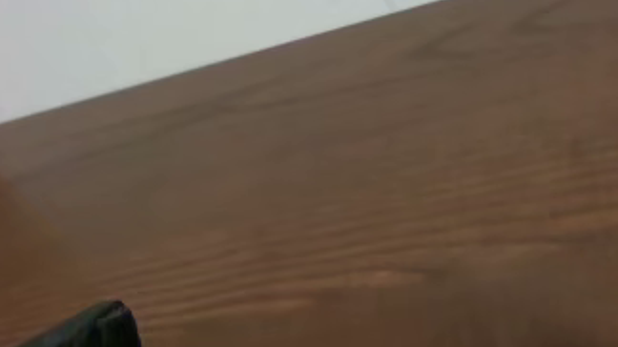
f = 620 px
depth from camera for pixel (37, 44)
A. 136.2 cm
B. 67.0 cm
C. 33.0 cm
B
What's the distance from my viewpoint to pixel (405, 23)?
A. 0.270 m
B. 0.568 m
B
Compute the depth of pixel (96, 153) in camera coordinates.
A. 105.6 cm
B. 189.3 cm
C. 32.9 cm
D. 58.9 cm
D
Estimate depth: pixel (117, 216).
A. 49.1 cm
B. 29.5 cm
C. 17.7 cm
A
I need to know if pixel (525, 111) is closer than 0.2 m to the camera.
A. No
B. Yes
A
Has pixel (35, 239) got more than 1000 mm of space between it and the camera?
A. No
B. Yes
A
